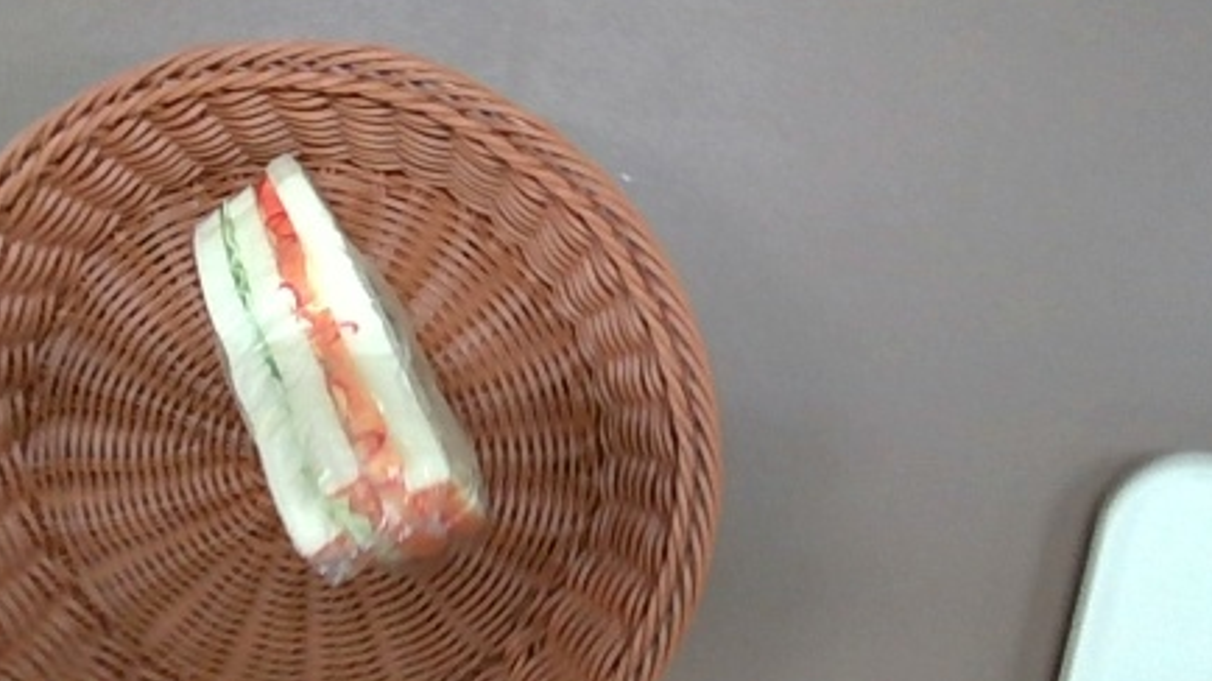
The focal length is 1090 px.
> Which way, left or right, should the wrapped sandwich wedge be pushed, as seen from the camera, to bring it to the middle of the picture?
right
> Suppose a half-photo thumbnail must include the wrapped sandwich wedge. Which half, left or right, should it show?
left
